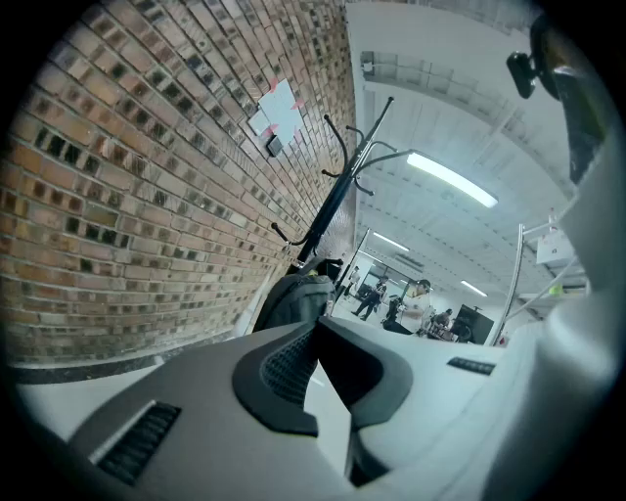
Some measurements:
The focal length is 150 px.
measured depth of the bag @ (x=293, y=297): 0.340 m
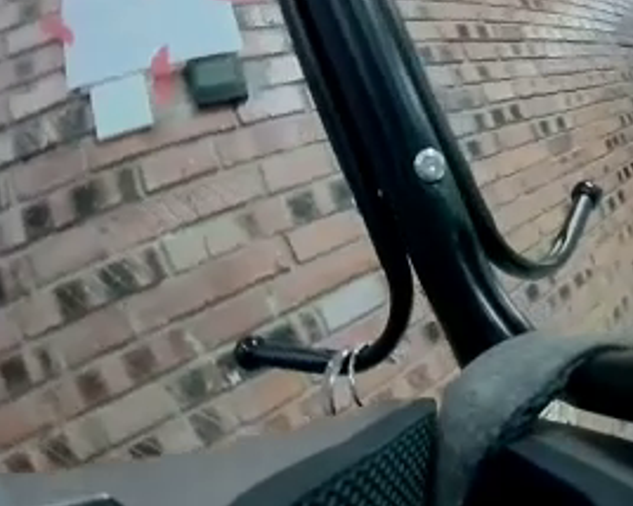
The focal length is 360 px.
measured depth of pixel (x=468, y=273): 0.146 m
